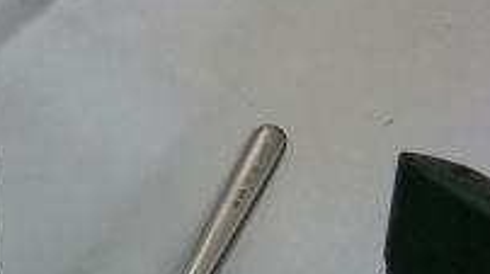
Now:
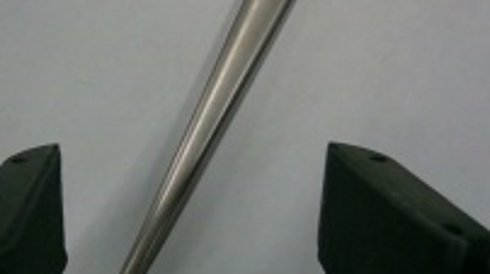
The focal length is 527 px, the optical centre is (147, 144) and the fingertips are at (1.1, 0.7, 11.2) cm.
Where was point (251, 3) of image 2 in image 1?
[214, 220]
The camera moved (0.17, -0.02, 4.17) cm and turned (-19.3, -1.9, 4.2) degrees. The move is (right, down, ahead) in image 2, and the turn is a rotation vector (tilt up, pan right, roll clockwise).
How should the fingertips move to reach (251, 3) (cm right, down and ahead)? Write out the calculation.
In image 1: (214, 220)
Lens distortion: small
Without the rotation = (214, 220) rotated by (19.3, 1.9, -4.2) degrees = (232, 35)
Shift in y = 35 - 3 = 32 px
Pixels from centre = 35 - 144 = -109 px
Depth = (focal length * move down - pixels from centre * move ahead) / shift = (527 * (-0.02) - (-109) * 4.17) / 32 = (-10.54 - (-454.53)) / 32 = 443.99 / 32 = 13.9 cm
Right of the camera = (x - centre x) * depth / focal length = (251 - 147) * 13.9 / 527 = 2.7 cm
Down from the camera = (y - centre y) * depth / focal length = (3 - 144) * 13.9 / 527 = -3.7 cm
From the fingertips = (right, down, depth) - fingertips = (2.7, -3.7, 13.9) - (1.1, 0.7, 11.2) = (1.6, -4.4, 2.7) cm
If I closed now, would that point be between the fingertips? no
